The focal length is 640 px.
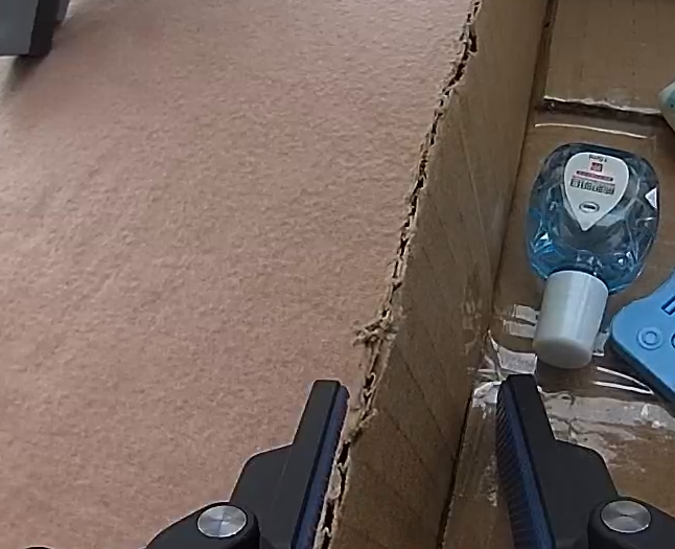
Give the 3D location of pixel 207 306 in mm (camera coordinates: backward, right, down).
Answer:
(-163, -34, 8)

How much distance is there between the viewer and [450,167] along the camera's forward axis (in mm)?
101

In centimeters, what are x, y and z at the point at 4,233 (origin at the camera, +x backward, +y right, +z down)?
(-19.5, -11.2, -1.2)

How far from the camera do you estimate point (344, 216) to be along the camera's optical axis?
17.0 centimetres

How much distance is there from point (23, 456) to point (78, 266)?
58 mm

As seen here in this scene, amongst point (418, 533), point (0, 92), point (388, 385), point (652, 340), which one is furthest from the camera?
point (0, 92)

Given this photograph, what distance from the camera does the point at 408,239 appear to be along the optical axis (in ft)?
0.283

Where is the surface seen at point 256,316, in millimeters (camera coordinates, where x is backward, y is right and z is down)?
(-159, -20, 10)

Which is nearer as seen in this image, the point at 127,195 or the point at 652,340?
the point at 652,340

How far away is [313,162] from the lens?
0.184m

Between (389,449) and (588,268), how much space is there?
7.0cm

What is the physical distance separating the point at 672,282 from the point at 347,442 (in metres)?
0.096

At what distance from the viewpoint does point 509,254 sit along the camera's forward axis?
0.150m

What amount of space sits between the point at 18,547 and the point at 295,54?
175mm

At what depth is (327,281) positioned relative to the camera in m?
0.161

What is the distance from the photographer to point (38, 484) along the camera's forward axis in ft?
0.476

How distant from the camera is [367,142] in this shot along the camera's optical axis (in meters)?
0.184

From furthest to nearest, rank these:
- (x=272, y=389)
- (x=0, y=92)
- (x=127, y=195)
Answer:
(x=0, y=92), (x=127, y=195), (x=272, y=389)

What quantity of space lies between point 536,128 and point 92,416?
142 mm

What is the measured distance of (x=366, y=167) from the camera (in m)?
0.178

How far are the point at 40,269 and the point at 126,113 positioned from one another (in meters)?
0.065

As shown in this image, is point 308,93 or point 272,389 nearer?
point 272,389

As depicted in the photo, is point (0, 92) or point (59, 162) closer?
point (59, 162)
